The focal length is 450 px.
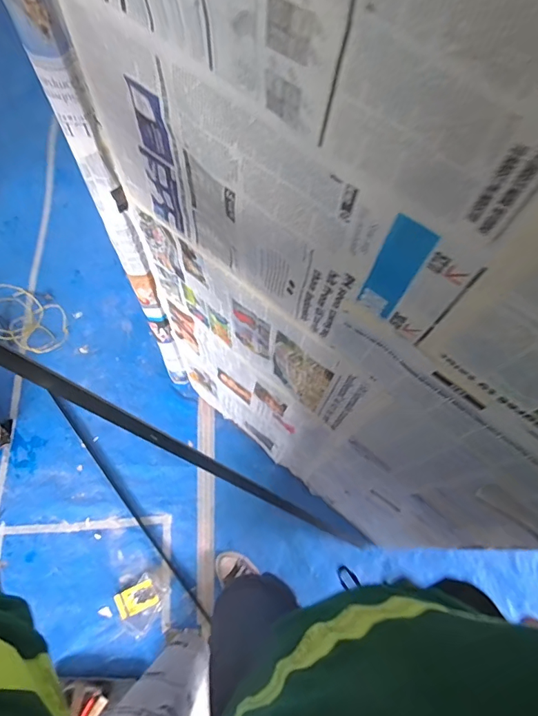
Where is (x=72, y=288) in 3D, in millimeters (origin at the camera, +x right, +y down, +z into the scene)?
(-755, -266, 1682)

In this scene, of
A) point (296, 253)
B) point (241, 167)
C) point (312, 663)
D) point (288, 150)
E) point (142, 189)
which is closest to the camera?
point (312, 663)

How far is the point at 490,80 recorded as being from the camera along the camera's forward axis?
255 millimetres

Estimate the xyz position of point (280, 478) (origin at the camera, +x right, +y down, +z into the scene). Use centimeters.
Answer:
(3.5, 39.6, 145.1)

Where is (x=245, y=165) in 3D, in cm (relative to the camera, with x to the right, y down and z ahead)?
(-2.4, -18.9, 44.8)

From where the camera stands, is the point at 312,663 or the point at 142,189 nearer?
the point at 312,663

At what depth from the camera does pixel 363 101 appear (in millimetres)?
318

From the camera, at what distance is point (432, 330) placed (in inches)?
17.60

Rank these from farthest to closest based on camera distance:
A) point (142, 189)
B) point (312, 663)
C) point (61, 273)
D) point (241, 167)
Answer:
point (61, 273)
point (142, 189)
point (241, 167)
point (312, 663)

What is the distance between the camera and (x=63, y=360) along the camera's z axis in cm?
155.6

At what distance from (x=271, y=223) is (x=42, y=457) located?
1295 millimetres

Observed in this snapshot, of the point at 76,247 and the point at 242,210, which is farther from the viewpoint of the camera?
the point at 76,247

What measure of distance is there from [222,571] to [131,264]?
92.3 cm

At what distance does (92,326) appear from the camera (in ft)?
5.325

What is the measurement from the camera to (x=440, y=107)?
0.933 ft

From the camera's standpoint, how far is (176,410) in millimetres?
1516

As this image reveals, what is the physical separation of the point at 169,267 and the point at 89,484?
0.915m

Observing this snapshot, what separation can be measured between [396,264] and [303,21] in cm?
19.7

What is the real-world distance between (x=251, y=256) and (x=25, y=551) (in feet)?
4.075

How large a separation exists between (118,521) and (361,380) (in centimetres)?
106.3

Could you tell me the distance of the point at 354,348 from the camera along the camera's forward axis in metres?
0.570

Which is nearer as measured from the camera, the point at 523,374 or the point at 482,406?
the point at 523,374

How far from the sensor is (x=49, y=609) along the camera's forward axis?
4.071 ft
